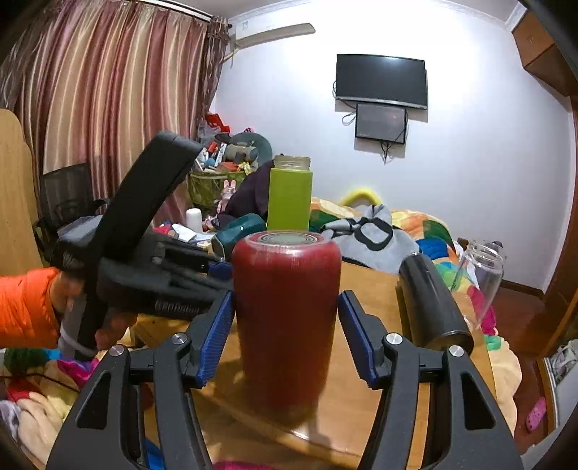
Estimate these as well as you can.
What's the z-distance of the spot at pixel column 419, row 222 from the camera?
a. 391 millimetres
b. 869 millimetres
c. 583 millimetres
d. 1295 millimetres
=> b
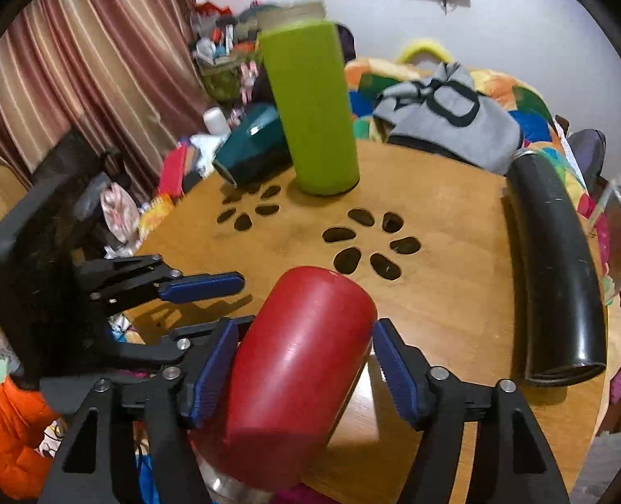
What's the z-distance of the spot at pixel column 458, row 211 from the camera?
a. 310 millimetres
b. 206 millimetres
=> b
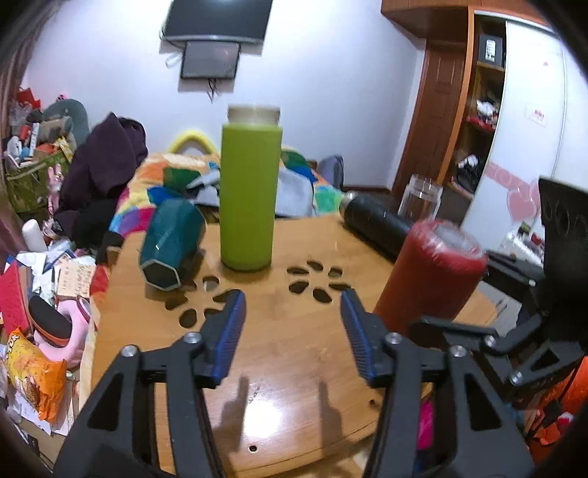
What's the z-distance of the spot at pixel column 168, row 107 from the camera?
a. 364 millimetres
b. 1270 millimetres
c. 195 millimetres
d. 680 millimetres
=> b
